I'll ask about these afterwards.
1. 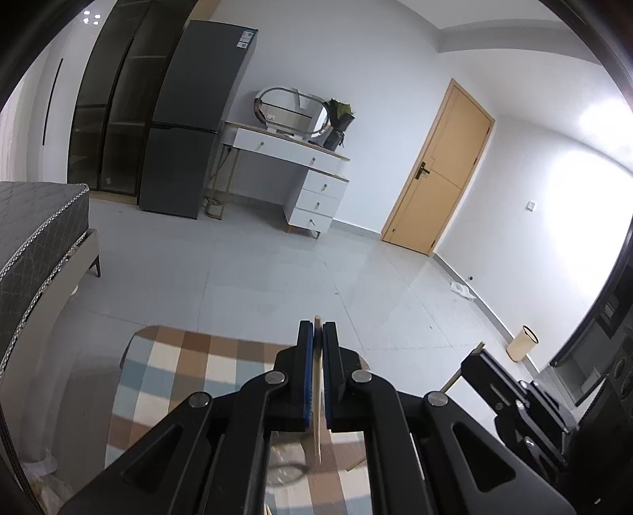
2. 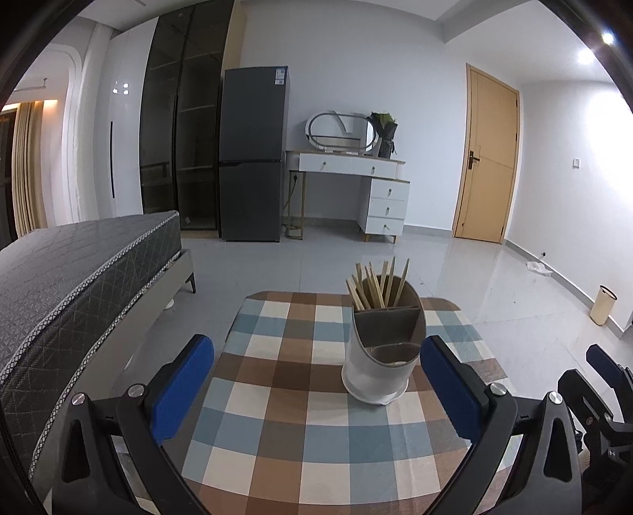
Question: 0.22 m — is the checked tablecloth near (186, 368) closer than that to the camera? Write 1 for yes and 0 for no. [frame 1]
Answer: 0

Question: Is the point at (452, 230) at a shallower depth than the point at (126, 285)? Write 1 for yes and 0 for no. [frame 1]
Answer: 0

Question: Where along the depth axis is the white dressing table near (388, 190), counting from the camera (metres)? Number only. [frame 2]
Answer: 1.82

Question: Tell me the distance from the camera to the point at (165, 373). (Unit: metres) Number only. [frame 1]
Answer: 0.38

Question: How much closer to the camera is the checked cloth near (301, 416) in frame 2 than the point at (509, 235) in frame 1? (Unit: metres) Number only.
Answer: 1.73

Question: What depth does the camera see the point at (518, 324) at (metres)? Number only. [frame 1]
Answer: 1.81

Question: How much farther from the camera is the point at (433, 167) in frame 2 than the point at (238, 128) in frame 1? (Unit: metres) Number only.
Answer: 0.83

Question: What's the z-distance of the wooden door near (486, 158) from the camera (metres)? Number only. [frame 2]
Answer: 2.09

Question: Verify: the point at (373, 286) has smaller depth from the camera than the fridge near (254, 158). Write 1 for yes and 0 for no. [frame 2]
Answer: 1

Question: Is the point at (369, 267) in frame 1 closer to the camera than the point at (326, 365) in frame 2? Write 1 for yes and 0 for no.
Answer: 0

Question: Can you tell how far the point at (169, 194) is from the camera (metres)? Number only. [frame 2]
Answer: 1.75

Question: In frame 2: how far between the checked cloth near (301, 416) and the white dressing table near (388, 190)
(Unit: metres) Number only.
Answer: 1.83

